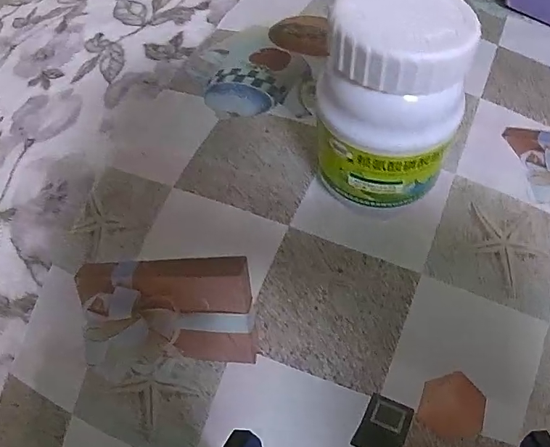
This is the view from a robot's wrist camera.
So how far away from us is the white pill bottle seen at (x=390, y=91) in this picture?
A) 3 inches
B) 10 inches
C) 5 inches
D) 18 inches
C
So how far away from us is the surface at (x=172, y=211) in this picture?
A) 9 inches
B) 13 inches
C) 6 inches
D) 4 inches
A
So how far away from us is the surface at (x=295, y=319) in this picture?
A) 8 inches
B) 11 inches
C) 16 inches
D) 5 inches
A
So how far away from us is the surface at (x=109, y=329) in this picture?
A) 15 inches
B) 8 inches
B
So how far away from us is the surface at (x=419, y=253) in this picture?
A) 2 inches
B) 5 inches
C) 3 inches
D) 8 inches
D
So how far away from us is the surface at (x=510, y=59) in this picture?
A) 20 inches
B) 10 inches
B
